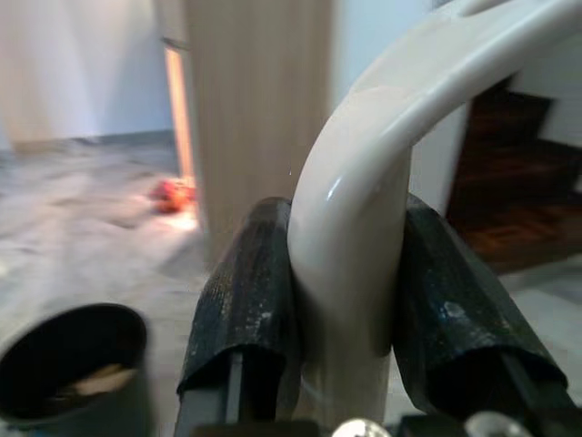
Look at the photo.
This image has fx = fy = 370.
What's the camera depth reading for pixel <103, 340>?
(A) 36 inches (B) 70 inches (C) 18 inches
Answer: A
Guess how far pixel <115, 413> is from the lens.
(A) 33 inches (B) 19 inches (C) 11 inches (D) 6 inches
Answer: A
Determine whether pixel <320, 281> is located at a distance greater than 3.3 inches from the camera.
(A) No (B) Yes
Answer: A
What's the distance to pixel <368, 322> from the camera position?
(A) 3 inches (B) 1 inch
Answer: A
